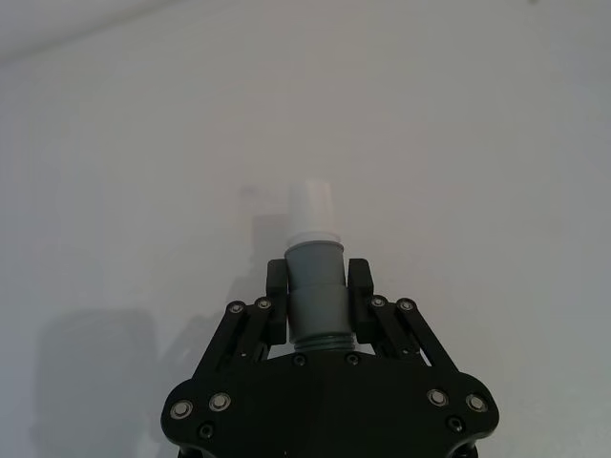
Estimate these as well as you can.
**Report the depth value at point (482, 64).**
0.253 m

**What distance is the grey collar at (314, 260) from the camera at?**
0.167 m

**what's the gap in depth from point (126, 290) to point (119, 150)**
0.032 m

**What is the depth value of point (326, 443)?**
0.088 m

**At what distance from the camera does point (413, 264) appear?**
0.198 m

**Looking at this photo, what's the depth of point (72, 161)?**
0.240 m

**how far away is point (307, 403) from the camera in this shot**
0.099 m

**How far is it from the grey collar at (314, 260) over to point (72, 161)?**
0.180 m

